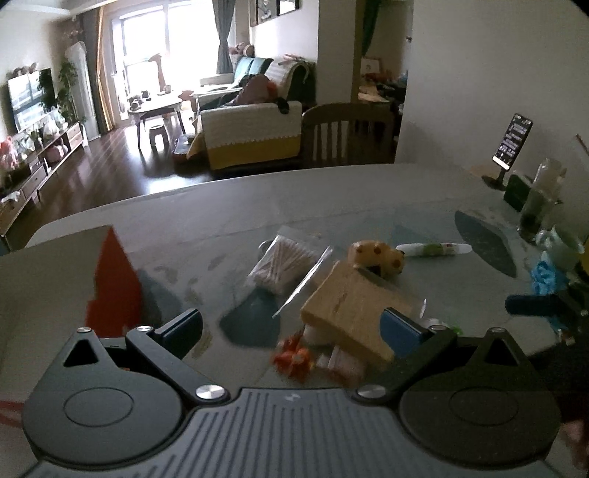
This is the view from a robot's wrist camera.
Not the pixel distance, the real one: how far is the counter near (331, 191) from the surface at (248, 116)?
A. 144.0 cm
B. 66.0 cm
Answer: A
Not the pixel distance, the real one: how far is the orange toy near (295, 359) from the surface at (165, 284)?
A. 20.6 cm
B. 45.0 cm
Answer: A
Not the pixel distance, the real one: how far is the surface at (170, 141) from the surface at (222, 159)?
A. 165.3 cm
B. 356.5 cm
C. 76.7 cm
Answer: A
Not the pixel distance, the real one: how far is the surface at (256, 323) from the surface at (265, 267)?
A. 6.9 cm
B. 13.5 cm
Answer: A
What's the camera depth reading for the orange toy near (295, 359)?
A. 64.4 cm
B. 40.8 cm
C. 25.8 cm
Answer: C
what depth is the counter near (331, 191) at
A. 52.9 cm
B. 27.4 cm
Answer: A
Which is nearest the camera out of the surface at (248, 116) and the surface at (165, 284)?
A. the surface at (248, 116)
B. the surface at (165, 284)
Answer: B
